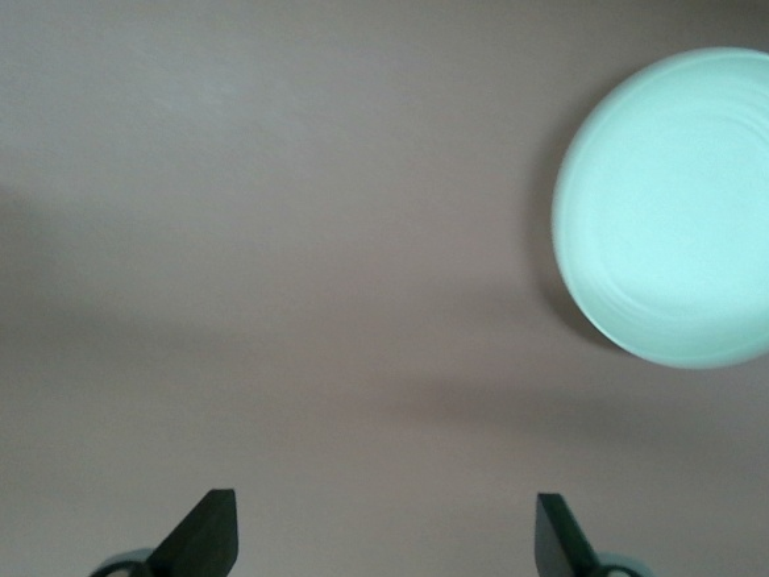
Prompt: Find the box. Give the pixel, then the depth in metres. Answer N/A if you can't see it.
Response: N/A

Prompt: Point to the green plate, then give the depth in metres. Answer N/A if you can't see it.
Response: (698, 212), 0.39 m

